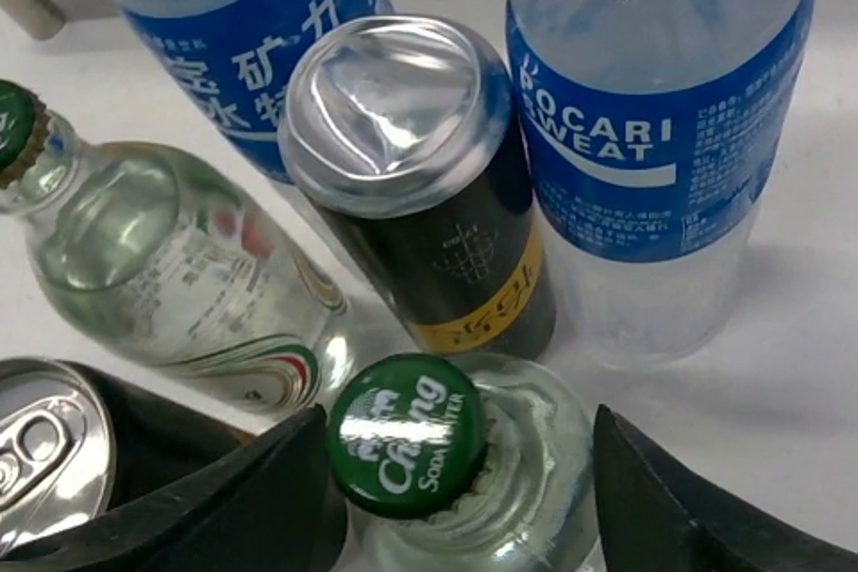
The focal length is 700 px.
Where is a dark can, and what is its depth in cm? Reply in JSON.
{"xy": [403, 145], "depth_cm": 15.1}
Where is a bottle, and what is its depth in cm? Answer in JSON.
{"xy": [656, 29], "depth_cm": 12.3}
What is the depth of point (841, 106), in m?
0.294
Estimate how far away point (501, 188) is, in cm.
16.6
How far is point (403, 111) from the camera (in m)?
0.153
